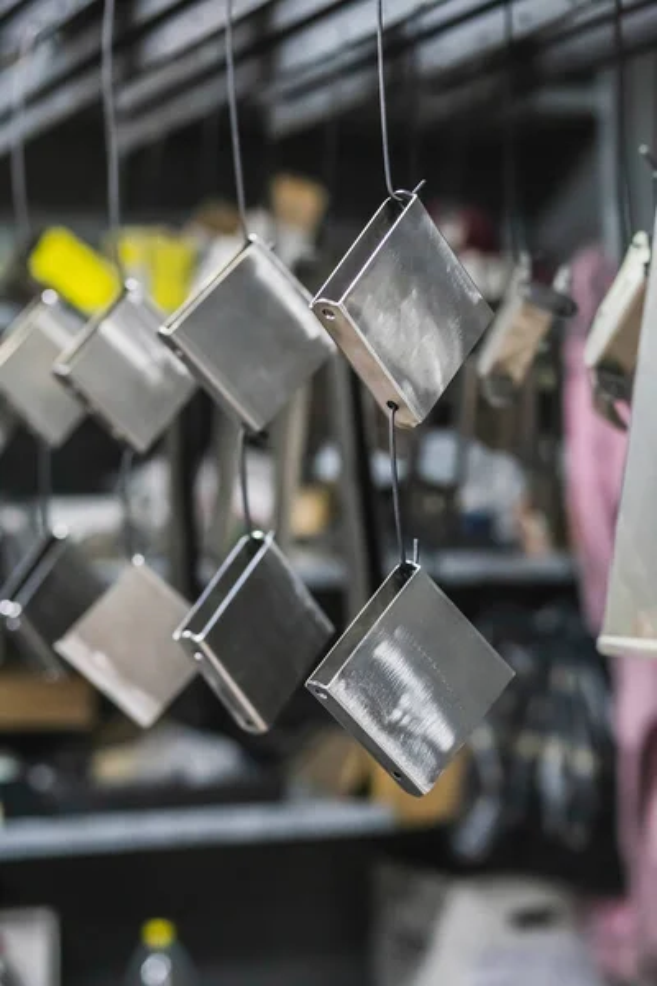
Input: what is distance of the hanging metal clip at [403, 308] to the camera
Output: Roughly 85.1cm.
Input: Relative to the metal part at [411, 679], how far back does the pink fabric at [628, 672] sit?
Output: Roughly 84.1cm.
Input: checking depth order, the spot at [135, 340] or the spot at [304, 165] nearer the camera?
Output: The spot at [135, 340].
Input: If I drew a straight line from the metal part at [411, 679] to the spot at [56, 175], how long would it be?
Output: Roughly 124.7cm.
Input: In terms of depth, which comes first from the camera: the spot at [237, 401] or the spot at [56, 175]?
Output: The spot at [237, 401].
